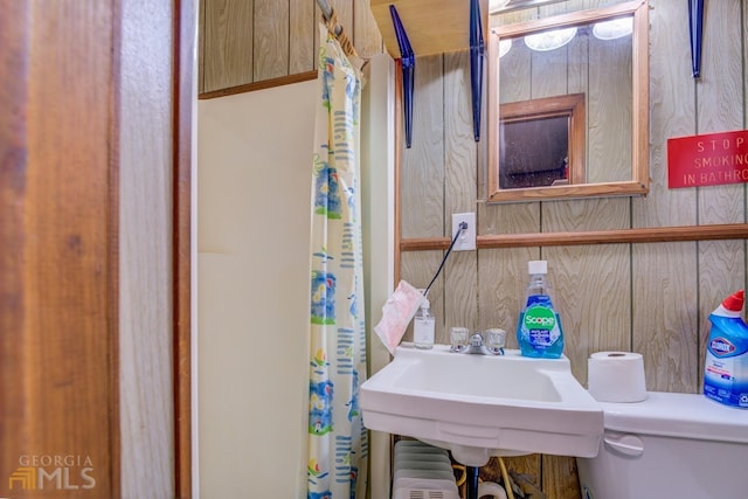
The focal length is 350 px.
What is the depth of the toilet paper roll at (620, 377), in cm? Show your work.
Edges: (587, 377), (645, 377)
Physical span ≈ 13.6 cm
Apparent span = 645 - 587 = 58 px
Distance from the camera = focal length * physical span / apparent span = 350 * 13.6 / 58 = 82.1 cm
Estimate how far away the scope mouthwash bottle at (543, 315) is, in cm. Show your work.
Edges: (540, 260), (540, 358)
Physical span ≈ 26.6 cm
Apparent span = 358 - 260 = 98 px
Distance from the camera = focal length * physical span / apparent span = 350 * 26.6 / 98 = 95.0 cm
